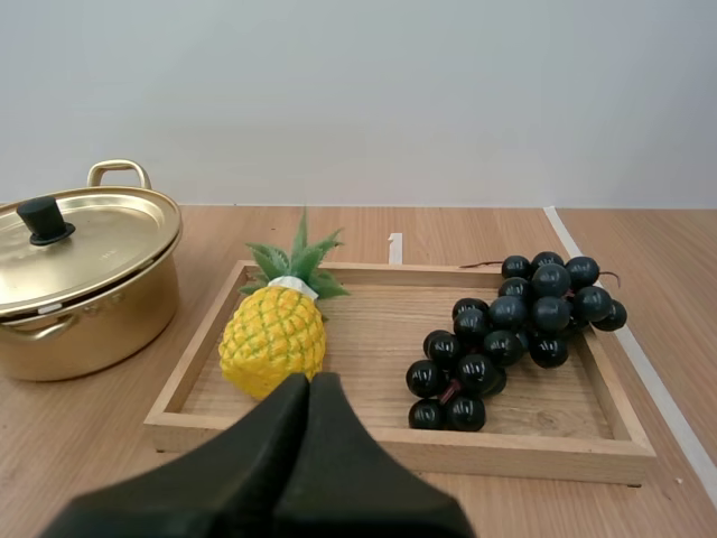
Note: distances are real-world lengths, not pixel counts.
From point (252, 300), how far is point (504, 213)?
12.48 inches

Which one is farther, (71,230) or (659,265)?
(659,265)

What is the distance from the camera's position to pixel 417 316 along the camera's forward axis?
321mm

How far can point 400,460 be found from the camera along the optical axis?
0.226 m

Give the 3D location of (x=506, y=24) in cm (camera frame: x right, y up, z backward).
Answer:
(12.7, 21.8, -37.5)

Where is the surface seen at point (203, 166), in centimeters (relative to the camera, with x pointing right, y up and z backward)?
(-17.5, 11.9, -47.9)

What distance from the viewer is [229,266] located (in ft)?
1.311

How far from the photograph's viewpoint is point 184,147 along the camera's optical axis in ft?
1.534

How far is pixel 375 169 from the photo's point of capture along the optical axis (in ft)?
1.527

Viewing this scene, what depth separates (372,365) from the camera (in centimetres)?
28.4

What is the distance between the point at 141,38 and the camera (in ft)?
1.330

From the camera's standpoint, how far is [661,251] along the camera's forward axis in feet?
1.305

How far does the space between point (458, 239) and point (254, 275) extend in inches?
7.84

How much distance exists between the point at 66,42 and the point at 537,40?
44.1 centimetres

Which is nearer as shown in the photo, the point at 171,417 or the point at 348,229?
the point at 171,417

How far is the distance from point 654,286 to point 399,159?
26.1 centimetres

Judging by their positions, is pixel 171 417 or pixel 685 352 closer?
pixel 171 417

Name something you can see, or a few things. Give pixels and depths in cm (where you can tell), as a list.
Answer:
- pineapple (271, 340): 22.7 cm
- wooden tray (392, 452)
